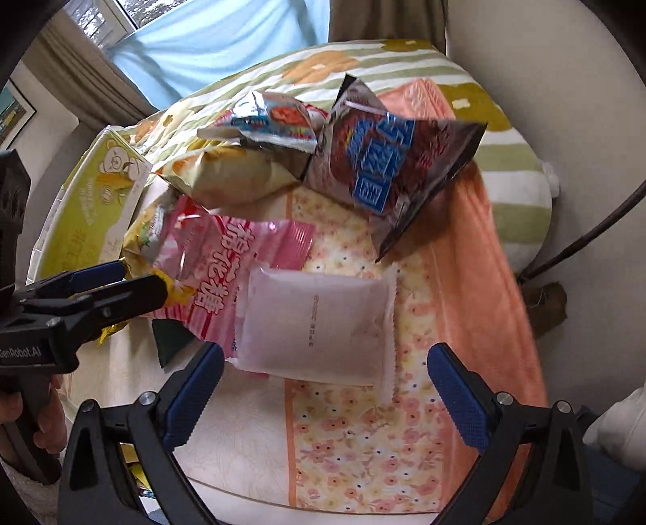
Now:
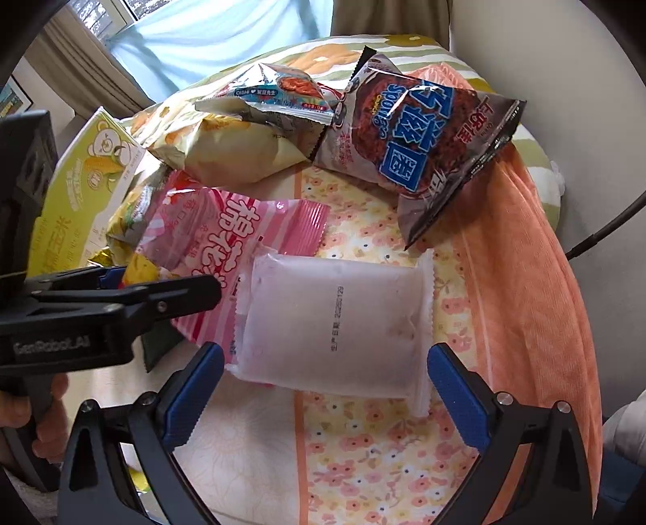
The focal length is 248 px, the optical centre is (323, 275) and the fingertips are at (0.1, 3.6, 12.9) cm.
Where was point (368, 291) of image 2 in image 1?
[339, 299]
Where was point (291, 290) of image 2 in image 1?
[279, 298]
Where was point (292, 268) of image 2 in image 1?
[280, 280]
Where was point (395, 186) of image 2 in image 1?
[366, 209]
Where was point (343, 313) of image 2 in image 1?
[318, 317]
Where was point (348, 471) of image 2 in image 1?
[329, 449]
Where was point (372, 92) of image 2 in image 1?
[345, 126]
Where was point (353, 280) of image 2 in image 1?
[327, 290]
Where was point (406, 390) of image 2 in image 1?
[373, 380]
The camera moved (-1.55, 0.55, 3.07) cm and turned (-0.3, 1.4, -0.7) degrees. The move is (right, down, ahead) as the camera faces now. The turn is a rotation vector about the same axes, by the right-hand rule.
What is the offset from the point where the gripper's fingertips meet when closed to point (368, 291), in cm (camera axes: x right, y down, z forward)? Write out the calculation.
Same point in image 1: (339, 299)
Lens distortion: small
With the camera's turn undone = (339, 299) rotated by (0.3, -1.4, 0.7) degrees = (333, 298)
Parallax in x = 333 - 368 = -35 px
Pixels from centre = 333 - 323 = 10 px
Depth = (focal length · move right - pixels from centre · move ahead) / parallax = (248 · (-1.55) - 10 · 3.07) / (-35) = (-384.4 - 30.7) / (-35) = -415.1 / (-35) = 11.9 cm
Right of the camera = (x - centre x) · depth / focal length = (368 - 323) · 11.9 / 248 = 2.2 cm
Down from the camera = (y - centre y) · depth / focal length = (291 - 275) · 11.9 / 248 = 0.8 cm
Offset = (right, down, depth) - fingertips = (2.2, 0.8, 11.9) - (0.1, 3.6, 12.9) = (2.1, -2.8, -1.0) cm
Is that point where the fingertips would close? no
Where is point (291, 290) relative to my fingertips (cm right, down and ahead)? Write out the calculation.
Same point in image 1: (279, 298)
Lens distortion: small
With the camera's turn undone = (279, 298) rotated by (0.3, -1.4, 0.7) degrees = (272, 296)
Parallax in x = 272 - 291 = -19 px
Pixels from centre = 272 - 323 = -51 px
Depth = (focal length · move right - pixels from centre · move ahead) / parallax = (248 · (-1.55) - (-51) · 3.07) / (-19) = (-384.4 - (-156.57)) / (-19) = -227.83 / (-19) = 12.0 cm
Right of the camera = (x - centre x) · depth / focal length = (291 - 323) · 12.0 / 248 = -1.5 cm
Down from the camera = (y - centre y) · depth / focal length = (290 - 275) · 12.0 / 248 = 0.7 cm
Offset = (right, down, depth) - fingertips = (-1.5, 0.7, 12.0) - (0.1, 3.6, 12.9) = (-1.6, -2.9, -0.9) cm
Is that point where the fingertips would close? no
